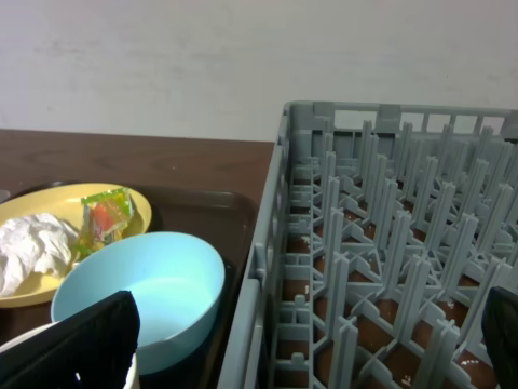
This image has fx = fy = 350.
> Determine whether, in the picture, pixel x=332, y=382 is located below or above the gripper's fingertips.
below
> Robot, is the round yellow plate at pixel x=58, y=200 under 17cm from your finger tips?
no
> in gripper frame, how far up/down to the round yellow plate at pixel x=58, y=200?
10.5cm down
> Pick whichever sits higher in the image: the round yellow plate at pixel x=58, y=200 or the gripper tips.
the round yellow plate at pixel x=58, y=200
